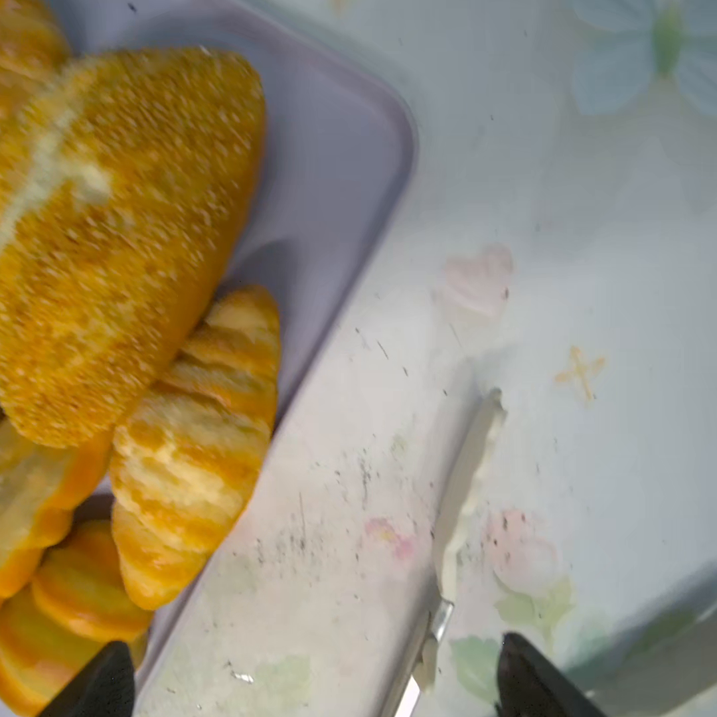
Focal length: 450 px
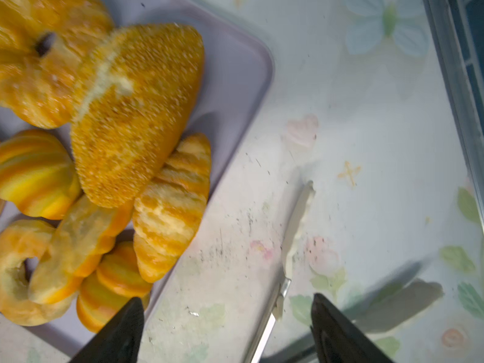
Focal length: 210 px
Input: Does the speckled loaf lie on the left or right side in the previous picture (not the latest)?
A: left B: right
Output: A
